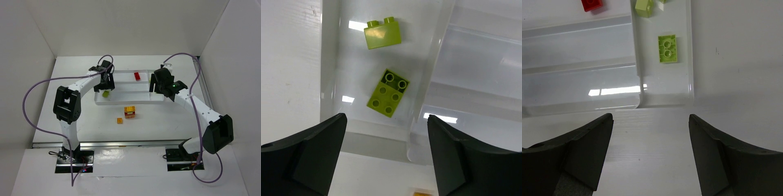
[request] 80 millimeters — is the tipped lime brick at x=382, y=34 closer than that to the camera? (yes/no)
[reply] no
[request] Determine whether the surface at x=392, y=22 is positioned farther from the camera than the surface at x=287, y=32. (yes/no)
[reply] no
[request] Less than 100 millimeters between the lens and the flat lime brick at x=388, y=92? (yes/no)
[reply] no
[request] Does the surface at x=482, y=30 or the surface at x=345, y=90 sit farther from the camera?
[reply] the surface at x=345, y=90
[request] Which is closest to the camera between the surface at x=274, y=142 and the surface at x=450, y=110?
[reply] the surface at x=274, y=142
